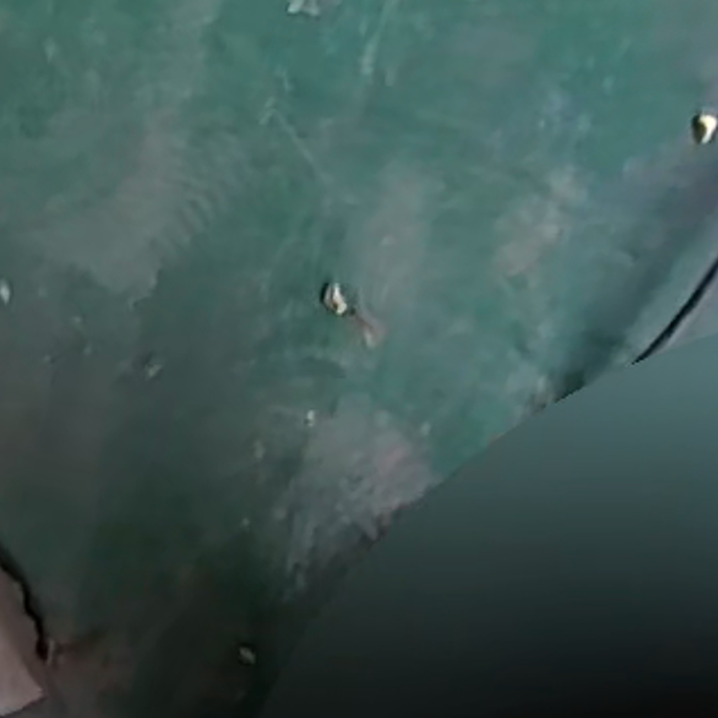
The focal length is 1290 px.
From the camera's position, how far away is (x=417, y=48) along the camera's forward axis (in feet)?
1.70

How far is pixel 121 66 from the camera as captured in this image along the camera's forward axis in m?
0.52

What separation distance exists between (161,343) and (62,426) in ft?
0.18

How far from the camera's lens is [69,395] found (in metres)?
0.53

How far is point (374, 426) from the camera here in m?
0.52

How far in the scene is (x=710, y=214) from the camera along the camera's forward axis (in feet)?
1.65

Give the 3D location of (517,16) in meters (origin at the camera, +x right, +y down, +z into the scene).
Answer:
(0.061, -0.133, 0.511)

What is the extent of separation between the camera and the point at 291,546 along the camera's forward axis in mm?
531

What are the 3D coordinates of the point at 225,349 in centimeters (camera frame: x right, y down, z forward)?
(-5.5, -0.4, 52.6)

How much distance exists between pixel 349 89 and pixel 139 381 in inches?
5.74

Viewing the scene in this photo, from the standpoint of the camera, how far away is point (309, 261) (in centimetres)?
52.2

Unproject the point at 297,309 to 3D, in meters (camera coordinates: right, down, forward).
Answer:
(-0.025, -0.020, 0.523)

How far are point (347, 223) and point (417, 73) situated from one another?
65mm

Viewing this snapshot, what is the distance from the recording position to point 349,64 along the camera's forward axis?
0.52m

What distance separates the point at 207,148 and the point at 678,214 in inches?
7.39

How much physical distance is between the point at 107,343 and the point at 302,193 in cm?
10.1

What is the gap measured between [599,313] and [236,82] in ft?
0.56

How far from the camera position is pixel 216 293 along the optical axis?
52.5 centimetres
